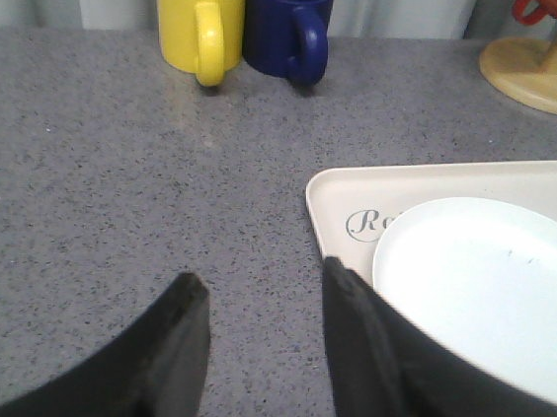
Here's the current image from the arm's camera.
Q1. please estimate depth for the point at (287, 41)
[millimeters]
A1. Somewhere near 475 millimeters.

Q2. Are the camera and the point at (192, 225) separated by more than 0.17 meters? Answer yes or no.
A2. yes

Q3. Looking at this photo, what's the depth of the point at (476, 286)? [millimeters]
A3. Around 344 millimeters.

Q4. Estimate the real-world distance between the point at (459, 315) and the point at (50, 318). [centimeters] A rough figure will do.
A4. Around 26 centimeters.

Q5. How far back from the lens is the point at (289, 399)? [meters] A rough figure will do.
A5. 0.28 meters or so.

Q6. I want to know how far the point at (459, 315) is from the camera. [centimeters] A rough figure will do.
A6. The camera is 33 centimeters from the point at (459, 315).

